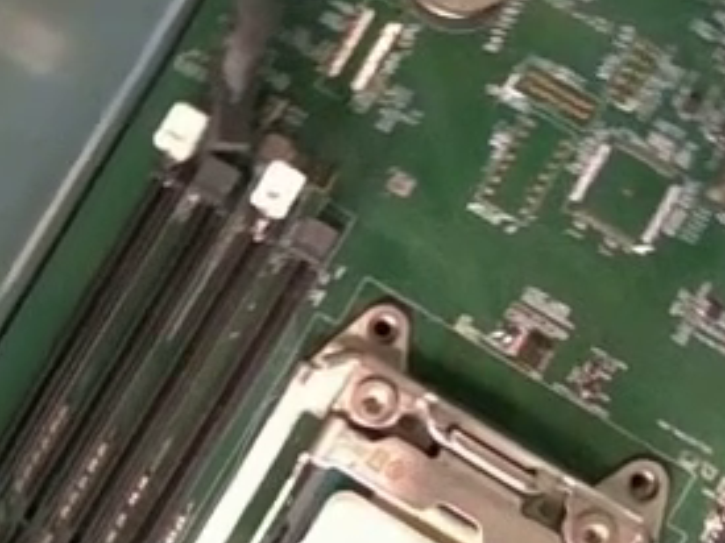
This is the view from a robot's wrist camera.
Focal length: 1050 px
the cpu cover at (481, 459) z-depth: 7.7 inches
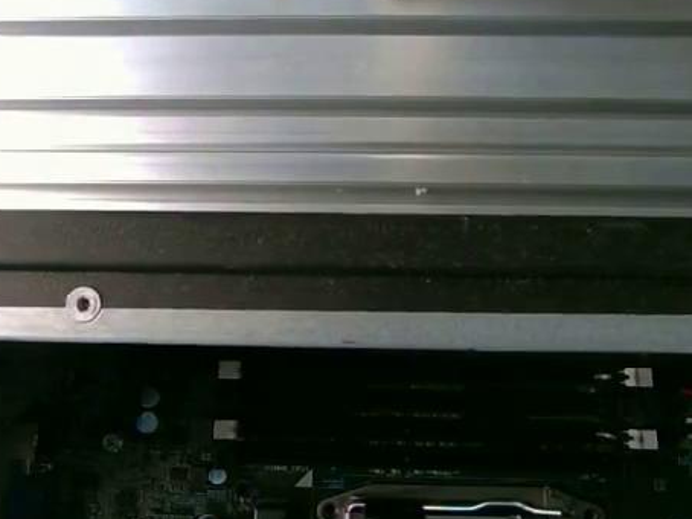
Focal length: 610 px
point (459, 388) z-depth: 8.9 inches
